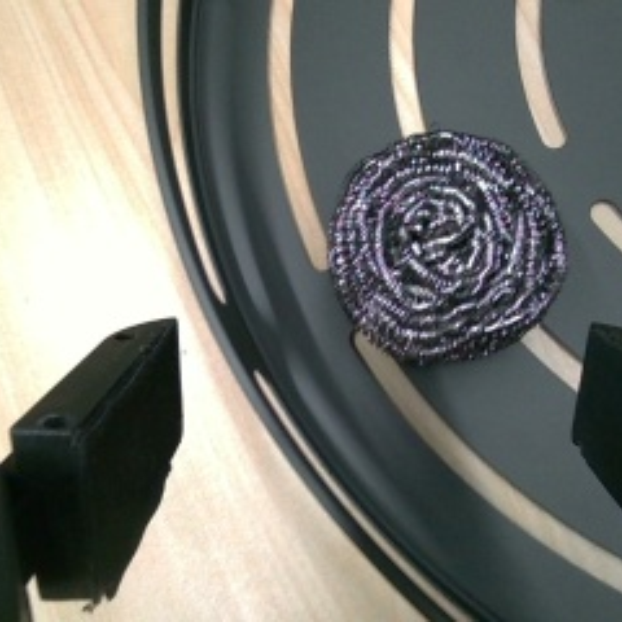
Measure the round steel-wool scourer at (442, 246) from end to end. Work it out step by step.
Real size: about 5.6 cm
Endpoints: (334, 283), (553, 210)
Size in the image = sqrt((553 - 334)^2 + (283 - 210)^2) = 231 px
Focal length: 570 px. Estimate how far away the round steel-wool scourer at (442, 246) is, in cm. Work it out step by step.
Depth = focal length * real size / size in the image = 570 * 5.6 / 231 = 13.8 cm
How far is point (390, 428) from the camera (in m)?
0.167
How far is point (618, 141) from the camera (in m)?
0.173
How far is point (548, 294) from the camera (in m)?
0.134
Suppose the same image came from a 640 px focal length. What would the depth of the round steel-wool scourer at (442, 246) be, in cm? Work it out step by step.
Depth = focal length * real size / size in the image = 640 * 5.6 / 231 = 15.5 cm
